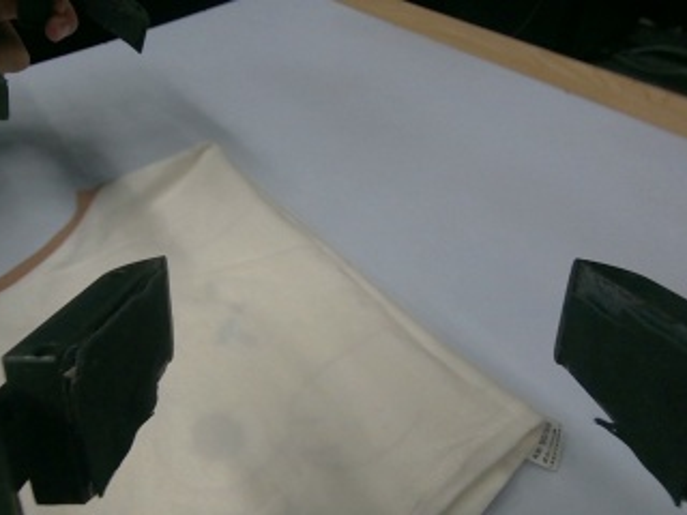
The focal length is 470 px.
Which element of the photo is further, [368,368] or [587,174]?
[587,174]

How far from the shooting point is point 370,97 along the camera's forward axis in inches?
15.59

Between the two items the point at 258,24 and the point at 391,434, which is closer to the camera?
the point at 391,434

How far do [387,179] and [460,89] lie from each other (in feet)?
0.461

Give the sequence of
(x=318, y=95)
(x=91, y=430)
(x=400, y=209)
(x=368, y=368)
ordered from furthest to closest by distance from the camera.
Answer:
(x=318, y=95)
(x=400, y=209)
(x=368, y=368)
(x=91, y=430)

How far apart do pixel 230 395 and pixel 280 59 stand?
35.5 cm

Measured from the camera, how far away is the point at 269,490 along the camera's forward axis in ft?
0.603

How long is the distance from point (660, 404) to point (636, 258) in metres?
0.225

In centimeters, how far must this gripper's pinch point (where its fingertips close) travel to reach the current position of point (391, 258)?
15.8

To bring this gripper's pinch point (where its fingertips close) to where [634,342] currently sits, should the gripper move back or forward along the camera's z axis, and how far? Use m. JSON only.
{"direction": "back", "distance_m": 0.036}

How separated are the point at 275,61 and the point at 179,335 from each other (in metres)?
0.319

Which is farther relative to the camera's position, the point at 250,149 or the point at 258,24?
the point at 258,24

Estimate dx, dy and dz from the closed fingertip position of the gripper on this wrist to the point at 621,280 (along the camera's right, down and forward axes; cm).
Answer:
(4.6, -0.3, -3.0)

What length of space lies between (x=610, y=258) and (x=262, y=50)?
1.219 feet

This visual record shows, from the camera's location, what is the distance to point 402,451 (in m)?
0.194

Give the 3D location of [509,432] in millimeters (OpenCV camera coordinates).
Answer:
(69, 73, 199)

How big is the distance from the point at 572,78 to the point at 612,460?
1.236 ft

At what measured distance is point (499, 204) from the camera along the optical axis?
297 mm

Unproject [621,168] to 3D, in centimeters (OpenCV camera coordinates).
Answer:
(18.5, -5.9, 32.0)

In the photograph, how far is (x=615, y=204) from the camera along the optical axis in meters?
0.296

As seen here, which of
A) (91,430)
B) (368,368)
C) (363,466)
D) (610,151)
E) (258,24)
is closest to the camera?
(91,430)

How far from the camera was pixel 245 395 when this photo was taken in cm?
21.0

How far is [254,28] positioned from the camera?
0.507 meters

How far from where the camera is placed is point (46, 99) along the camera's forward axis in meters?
0.413

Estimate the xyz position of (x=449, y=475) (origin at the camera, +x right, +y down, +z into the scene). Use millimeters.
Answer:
(42, 87, 188)

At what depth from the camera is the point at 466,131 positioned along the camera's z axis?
1.164 feet

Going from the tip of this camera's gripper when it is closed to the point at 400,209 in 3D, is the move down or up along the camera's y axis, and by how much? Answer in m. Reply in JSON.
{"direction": "up", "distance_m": 0.037}
